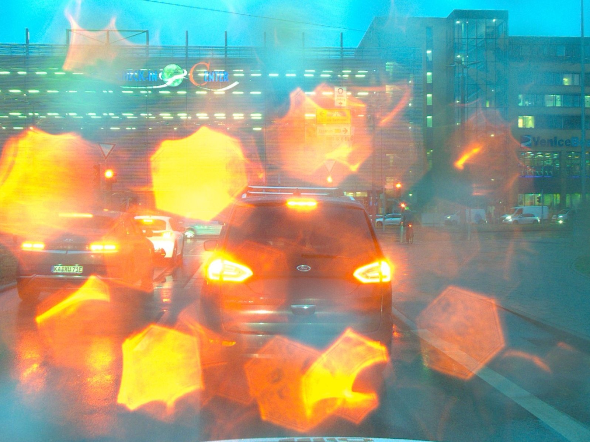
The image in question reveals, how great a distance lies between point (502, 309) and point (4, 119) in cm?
8314

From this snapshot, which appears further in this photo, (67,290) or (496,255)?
(496,255)

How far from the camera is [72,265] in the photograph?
10.0 metres

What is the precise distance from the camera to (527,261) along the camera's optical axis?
16.1 meters

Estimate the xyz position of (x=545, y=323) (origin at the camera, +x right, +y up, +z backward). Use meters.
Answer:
(3.62, -1.42, -8.62)

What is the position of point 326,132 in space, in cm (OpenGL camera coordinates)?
(147, 391, -2748)

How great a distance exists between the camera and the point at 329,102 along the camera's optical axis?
89.9 feet

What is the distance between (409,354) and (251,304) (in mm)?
1396

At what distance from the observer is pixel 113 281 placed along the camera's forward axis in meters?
10.2

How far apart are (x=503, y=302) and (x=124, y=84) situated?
20.2 m

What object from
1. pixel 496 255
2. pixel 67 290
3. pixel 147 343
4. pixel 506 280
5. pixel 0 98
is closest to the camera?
pixel 147 343

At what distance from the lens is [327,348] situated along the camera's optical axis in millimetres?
5004

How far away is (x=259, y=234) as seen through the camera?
5132 mm

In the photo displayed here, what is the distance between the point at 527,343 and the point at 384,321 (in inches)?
131

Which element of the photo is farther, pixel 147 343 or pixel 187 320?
pixel 147 343

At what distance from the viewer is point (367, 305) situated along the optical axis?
5.10 metres

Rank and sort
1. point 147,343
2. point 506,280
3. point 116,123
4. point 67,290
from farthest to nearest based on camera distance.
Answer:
point 116,123
point 506,280
point 67,290
point 147,343

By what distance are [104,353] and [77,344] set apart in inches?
18.3

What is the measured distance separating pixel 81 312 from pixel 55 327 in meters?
0.49

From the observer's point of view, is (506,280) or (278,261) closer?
(278,261)

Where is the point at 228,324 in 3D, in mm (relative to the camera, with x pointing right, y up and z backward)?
(-563, -842, -5072)

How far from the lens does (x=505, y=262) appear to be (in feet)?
52.9

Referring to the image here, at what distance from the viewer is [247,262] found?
5.07m
